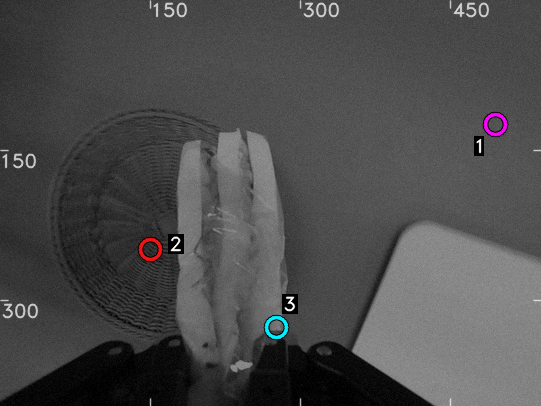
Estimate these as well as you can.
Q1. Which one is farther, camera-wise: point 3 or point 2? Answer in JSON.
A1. {"result": "point 2"}

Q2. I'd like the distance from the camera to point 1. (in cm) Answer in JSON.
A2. {"result_cm": 39}

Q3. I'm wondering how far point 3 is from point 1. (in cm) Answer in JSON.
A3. {"result_cm": 40}

